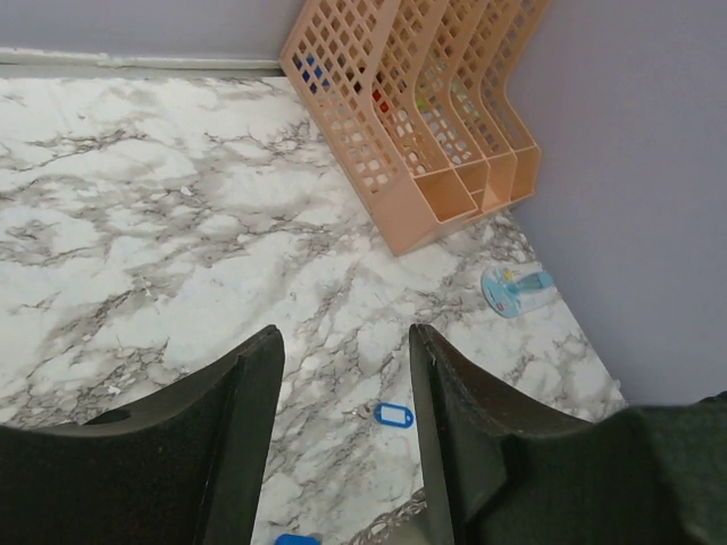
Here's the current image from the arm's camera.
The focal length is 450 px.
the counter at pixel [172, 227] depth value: 43 centimetres
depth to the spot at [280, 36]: 58 centimetres
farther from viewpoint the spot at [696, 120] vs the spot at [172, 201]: The spot at [696, 120]
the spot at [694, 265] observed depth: 63 centimetres
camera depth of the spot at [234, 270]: 44 centimetres
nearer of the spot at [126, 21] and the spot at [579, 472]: The spot at [579, 472]
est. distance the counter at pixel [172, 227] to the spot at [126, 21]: 23 centimetres
